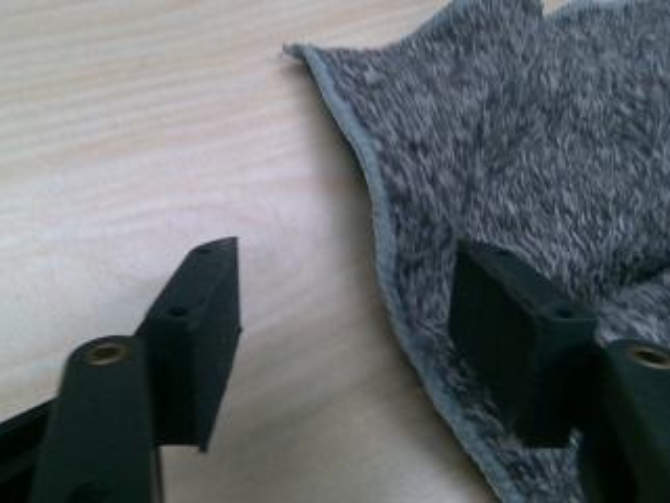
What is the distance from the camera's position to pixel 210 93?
15.8 cm

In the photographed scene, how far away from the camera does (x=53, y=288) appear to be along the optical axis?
120 mm

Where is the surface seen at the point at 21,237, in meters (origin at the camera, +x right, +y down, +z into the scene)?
(-0.090, -0.004, 0.124)

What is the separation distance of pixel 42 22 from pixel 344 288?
14.6cm

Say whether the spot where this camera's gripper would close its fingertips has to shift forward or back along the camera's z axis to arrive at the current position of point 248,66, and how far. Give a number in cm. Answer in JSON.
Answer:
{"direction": "forward", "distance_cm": 5.3}

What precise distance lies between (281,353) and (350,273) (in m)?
0.032

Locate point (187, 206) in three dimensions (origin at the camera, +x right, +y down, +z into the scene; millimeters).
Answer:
(-46, -14, 138)

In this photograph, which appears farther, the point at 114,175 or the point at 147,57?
the point at 147,57

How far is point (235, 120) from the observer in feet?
0.510

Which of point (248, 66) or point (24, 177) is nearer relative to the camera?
point (24, 177)

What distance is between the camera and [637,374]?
0.067 metres

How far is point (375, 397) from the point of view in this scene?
0.410 feet

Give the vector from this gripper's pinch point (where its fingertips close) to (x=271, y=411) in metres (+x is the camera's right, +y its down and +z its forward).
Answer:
(-0.020, 0.034, 0.004)

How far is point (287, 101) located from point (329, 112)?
16 mm

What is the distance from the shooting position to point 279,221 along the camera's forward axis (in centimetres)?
14.2

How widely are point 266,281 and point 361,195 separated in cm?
4.4

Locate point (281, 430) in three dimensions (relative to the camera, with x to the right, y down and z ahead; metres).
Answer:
(-0.014, 0.046, 0.117)

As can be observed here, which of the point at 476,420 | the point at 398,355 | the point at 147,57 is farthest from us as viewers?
the point at 147,57

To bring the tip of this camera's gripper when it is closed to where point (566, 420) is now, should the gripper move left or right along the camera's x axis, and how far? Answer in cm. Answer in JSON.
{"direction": "right", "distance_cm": 3.6}

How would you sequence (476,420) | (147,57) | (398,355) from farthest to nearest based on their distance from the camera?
(147,57) > (398,355) > (476,420)

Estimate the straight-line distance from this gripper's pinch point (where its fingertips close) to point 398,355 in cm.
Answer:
2.9

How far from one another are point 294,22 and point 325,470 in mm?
162

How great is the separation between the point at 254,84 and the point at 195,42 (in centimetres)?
2.9

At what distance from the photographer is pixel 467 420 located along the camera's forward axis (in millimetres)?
105

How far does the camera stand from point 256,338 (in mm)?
125

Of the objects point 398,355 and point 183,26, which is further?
point 183,26

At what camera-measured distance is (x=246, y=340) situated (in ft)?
0.409
